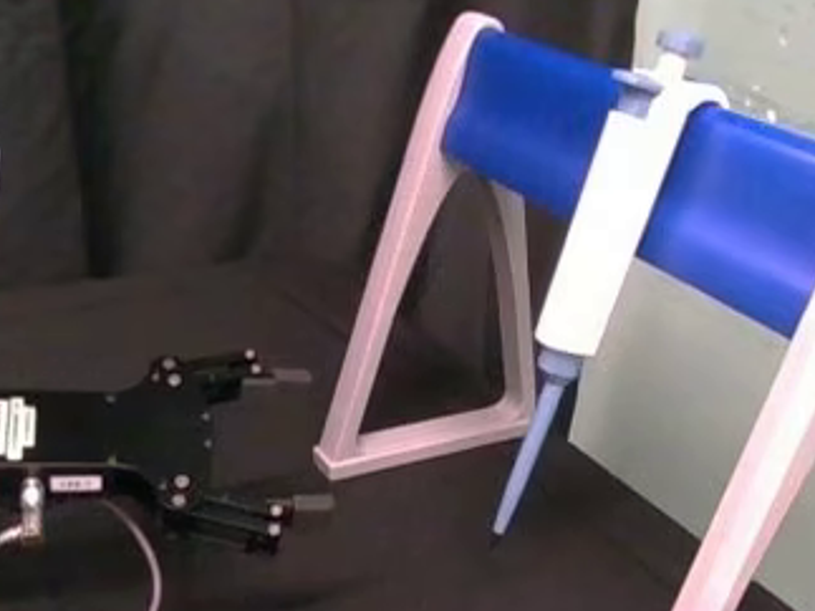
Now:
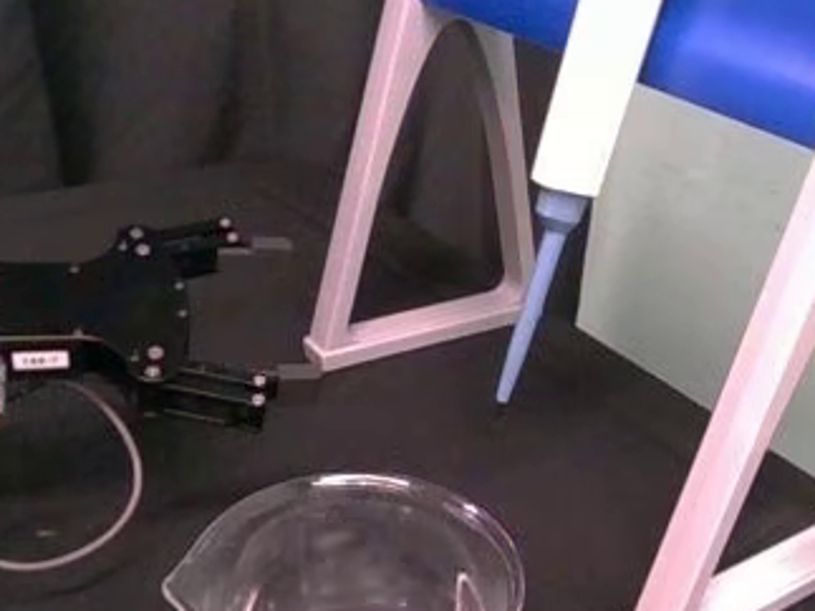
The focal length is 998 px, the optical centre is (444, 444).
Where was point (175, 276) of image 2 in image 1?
[202, 405]
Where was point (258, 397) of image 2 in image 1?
[274, 527]
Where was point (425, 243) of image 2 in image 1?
[433, 352]
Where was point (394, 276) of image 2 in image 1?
[403, 385]
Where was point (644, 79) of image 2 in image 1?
[641, 254]
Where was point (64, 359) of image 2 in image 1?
[97, 483]
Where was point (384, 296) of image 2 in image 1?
[392, 407]
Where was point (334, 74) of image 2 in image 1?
[352, 182]
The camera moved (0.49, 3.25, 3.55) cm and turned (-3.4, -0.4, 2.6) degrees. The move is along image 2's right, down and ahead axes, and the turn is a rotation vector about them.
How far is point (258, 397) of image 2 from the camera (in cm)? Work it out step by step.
In image 1: (274, 527)
Lens distortion: small
Corrected for the turn = (274, 527) rotated by (3.4, 0.4, -2.6) degrees = (284, 475)
Shift in y = 475 - 397 = 78 px
Pixels from centre = 475 - 444 = 31 px
Depth = (focal length × move down - pixels from centre × move ahead) / shift = (998 × 3.25 - 31 × 3.55) / 78 = (3243.5 - 110.05) / 78 = 3133.45 / 78 = 40.2 cm
